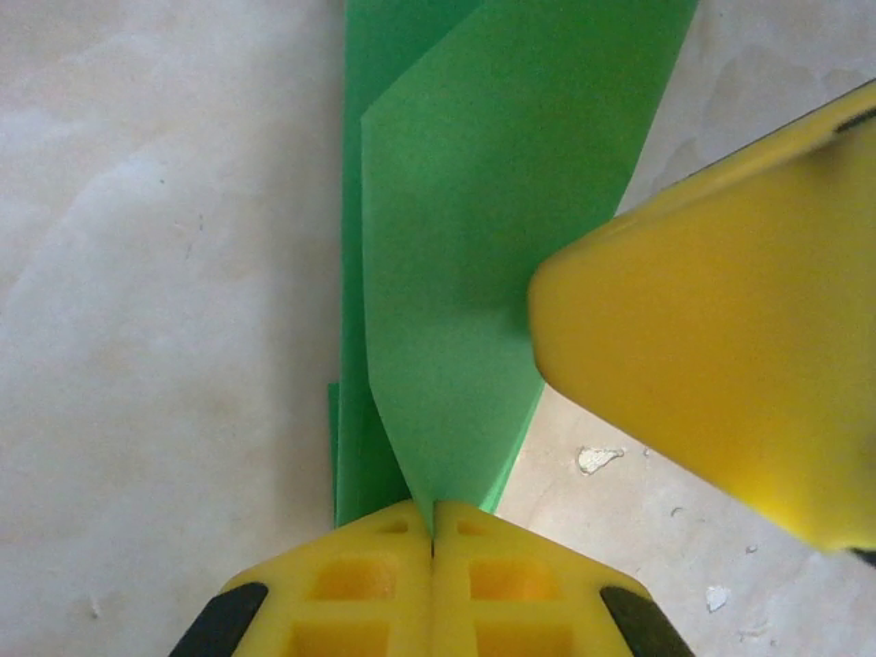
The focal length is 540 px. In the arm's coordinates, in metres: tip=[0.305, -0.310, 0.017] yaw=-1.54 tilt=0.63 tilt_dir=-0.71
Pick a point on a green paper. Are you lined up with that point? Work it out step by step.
Green paper: pixel (503, 144)
Where the gripper would land if lowered vertically: (425, 523)
Offset right in the picture ~ 0.007 m
Offset up in the picture ~ 0.064 m
Picture right, in the arm's axes = (cos(yaw), sin(yaw)) = (cos(-1.54), sin(-1.54)) = (0.031, -1.000)
Picture up, in the arm's axes = (-sin(yaw), cos(yaw)) = (1.000, 0.031)
Move = offset right * picture right + offset up * picture up = 0.007 * (0.031, -1.000) + 0.064 * (1.000, 0.031) = (0.064, -0.005) m
Goal = tip + move = (0.305, -0.310) + (0.064, -0.005) = (0.369, -0.315) m
Distance to move = sqrt(0.064**2 + (-0.005)**2) = 0.064 m
Lined up (within 0.02 m)? 0.064 >= 0.02, so no
